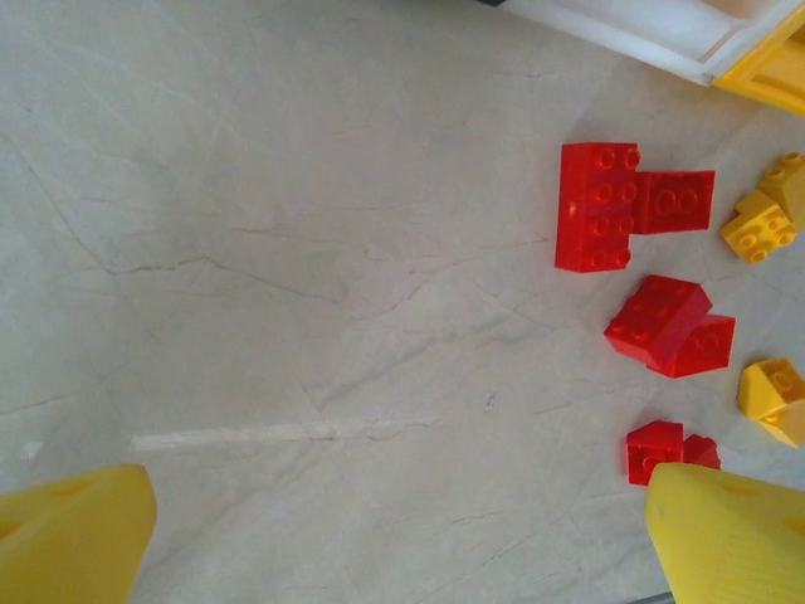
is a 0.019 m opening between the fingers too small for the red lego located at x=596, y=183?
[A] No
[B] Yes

[B] Yes

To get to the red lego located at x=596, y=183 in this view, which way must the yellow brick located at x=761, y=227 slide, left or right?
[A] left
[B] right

[A] left

